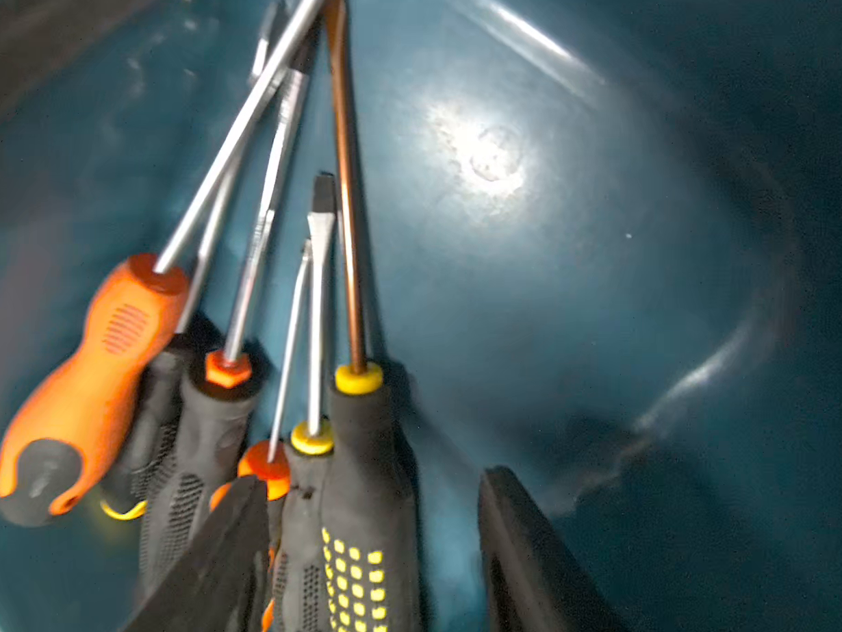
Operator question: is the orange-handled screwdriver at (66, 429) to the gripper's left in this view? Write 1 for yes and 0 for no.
1

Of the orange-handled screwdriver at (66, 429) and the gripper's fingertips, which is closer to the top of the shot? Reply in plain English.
The orange-handled screwdriver at (66, 429) is nearer the top of the shot than the gripper's fingertips.

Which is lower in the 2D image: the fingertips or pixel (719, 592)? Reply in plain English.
Pixel (719, 592) is lower in the 2D image.

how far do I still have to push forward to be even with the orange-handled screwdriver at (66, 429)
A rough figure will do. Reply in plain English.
It's 3 cm.

